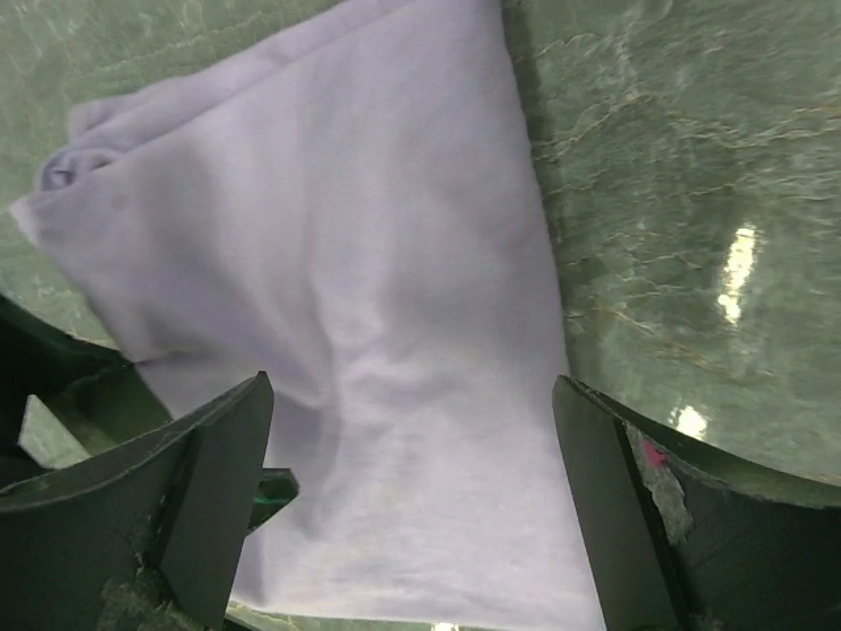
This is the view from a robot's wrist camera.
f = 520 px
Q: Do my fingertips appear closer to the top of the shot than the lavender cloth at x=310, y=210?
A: No.
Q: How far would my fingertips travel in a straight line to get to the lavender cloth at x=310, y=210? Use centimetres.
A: The distance separating the lavender cloth at x=310, y=210 from the fingertips is 9.4 cm.
